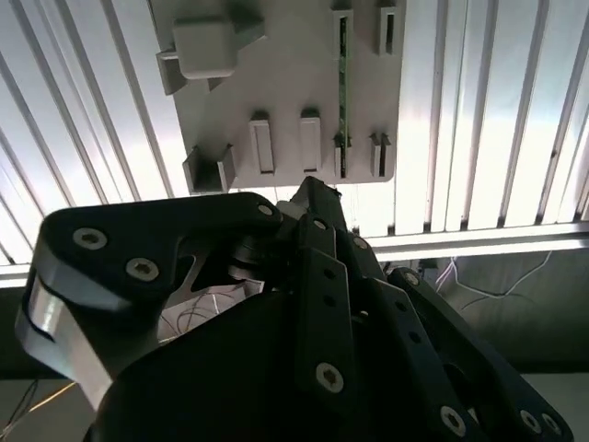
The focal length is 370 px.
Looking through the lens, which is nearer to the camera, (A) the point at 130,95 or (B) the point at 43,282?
(B) the point at 43,282

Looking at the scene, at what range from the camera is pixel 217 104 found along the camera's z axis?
1.111 ft

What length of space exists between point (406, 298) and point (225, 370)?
0.057 m

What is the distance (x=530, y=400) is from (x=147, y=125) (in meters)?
0.366

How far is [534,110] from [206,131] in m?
0.308

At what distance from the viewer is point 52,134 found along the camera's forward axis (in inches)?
14.51

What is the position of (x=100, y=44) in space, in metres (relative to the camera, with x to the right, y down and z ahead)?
(-0.171, -0.155, 0.321)

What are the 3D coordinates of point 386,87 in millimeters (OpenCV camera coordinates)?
(83, -117, 323)

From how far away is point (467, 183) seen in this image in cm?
37.8

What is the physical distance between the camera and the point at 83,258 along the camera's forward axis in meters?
0.070

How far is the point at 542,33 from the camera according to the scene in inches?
11.81

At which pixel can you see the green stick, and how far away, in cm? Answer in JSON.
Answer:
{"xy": [343, 84], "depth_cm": 31.1}

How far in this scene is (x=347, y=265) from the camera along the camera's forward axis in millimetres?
120

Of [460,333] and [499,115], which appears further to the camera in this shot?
[499,115]

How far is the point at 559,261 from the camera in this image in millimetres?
1416

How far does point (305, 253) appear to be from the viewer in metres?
0.100

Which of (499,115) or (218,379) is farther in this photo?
(499,115)

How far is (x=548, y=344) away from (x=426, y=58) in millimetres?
1877
